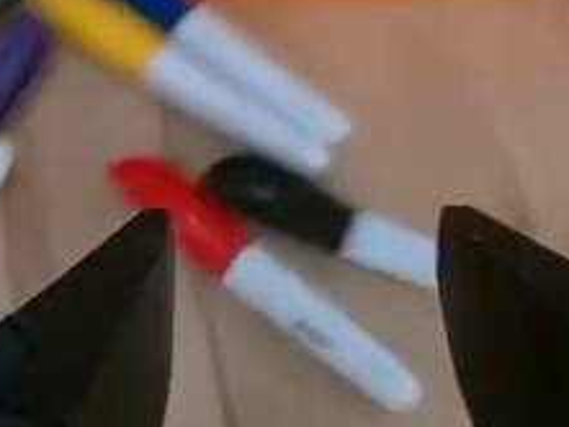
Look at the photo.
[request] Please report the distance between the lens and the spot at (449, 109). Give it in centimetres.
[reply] ~22.3 cm
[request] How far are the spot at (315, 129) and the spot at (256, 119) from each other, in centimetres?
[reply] ~1.5 cm
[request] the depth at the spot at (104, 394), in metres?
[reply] ~0.070 m
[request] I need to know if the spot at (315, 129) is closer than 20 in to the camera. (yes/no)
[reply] yes
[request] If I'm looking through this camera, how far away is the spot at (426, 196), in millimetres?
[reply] ~216 mm
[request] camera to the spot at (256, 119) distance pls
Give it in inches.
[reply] ~8.4 in
